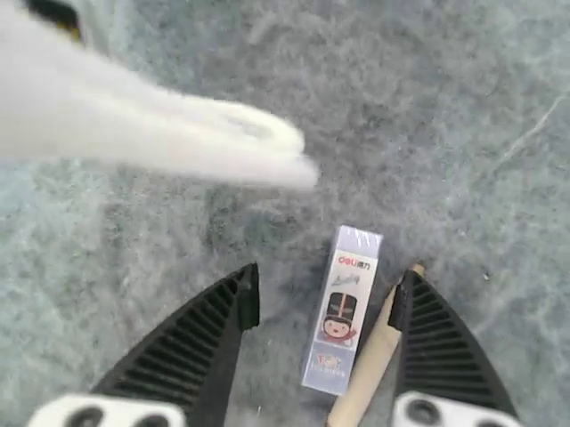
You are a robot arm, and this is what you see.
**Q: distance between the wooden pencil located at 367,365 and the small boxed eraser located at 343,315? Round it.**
1 inch

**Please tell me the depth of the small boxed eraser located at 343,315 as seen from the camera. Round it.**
6 inches

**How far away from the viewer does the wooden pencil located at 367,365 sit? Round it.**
6 inches

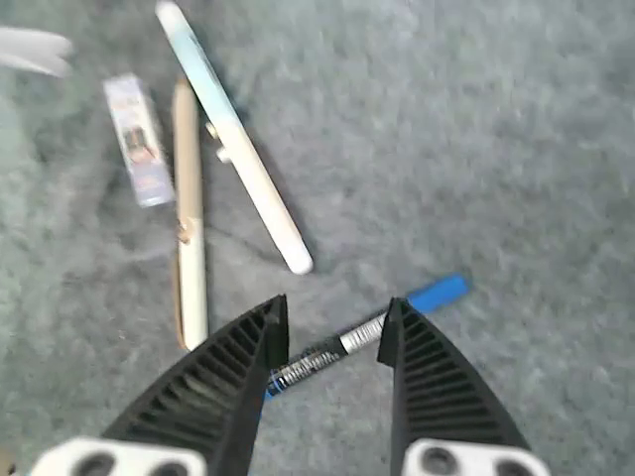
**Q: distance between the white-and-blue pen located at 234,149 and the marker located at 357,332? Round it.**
4 inches

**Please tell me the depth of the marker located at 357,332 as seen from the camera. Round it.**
8 inches

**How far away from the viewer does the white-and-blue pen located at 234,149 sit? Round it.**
8 inches

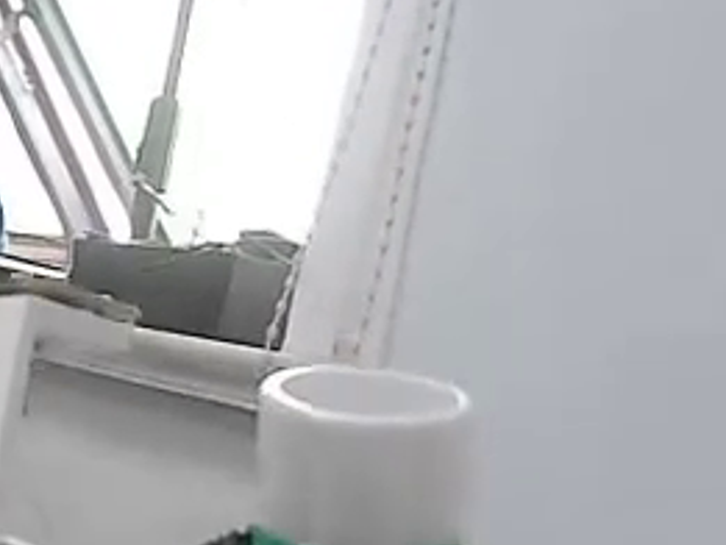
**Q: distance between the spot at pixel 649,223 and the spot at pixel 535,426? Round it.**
4 inches

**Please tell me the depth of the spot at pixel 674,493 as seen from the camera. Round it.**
18 inches

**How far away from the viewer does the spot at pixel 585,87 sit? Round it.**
21 inches

